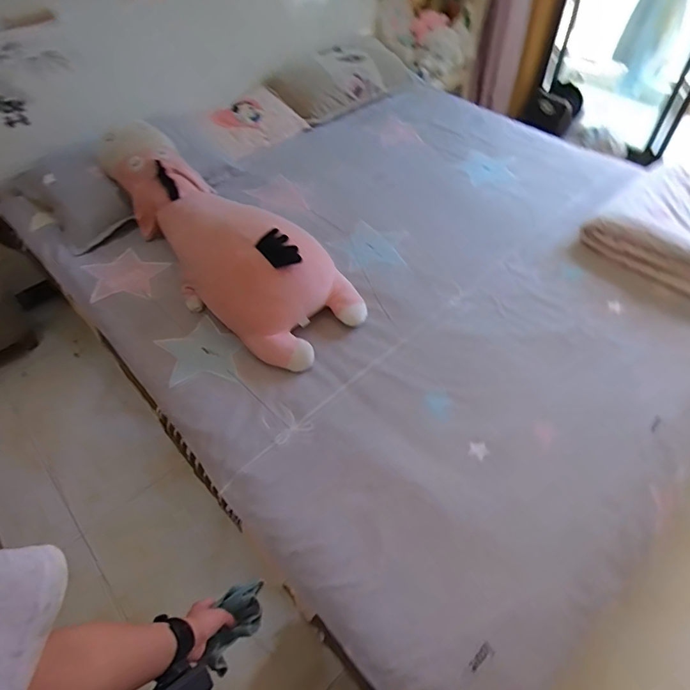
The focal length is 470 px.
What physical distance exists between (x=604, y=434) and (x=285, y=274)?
807 mm

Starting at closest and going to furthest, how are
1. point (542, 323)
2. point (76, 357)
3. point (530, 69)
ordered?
point (542, 323) < point (76, 357) < point (530, 69)

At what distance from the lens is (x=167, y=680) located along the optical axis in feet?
1.672

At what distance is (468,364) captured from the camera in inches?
45.57

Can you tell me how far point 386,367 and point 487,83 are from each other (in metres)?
1.775

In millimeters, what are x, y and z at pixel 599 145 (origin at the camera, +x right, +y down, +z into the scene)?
(1170, -917, 2137)

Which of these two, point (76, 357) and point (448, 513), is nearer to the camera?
point (448, 513)

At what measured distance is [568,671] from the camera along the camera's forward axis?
49.44 inches

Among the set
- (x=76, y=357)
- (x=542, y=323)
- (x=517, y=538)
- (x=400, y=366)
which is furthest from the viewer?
(x=76, y=357)

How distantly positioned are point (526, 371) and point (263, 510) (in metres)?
0.699

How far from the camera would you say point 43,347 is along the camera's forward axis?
62.23 inches

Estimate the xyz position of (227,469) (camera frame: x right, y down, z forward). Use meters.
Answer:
(-0.247, 0.263, 0.979)

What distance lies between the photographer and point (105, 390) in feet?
5.049

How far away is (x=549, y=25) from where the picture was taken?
6.634ft

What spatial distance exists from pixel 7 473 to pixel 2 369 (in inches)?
13.69

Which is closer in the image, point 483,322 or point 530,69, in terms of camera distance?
point 483,322

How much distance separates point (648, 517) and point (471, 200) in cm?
98.6

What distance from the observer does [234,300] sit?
3.942 ft

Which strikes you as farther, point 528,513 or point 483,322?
point 483,322

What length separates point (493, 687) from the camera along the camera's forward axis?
2.467 feet

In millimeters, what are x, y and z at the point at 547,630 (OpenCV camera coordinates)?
(347, 490, 798)

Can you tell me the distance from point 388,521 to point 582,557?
0.353 metres

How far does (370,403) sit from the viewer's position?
107.5 centimetres
